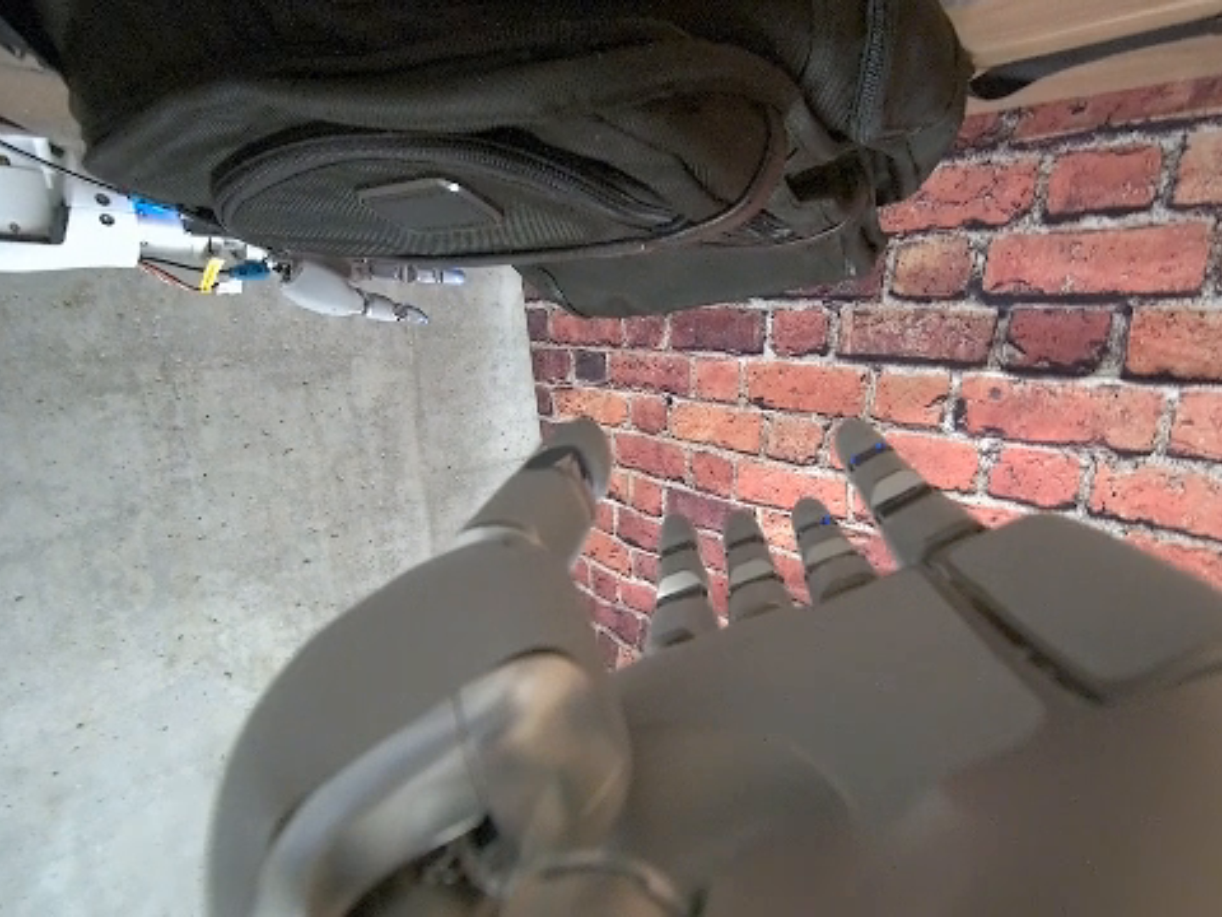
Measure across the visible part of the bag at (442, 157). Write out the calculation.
Actual span ≈ 41.8 cm
Edges: (85, 157), (938, 157)
Span in the image = 938 − 85 = 853 px
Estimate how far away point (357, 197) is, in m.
0.241
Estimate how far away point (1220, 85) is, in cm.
48.6
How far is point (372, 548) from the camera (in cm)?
107.7
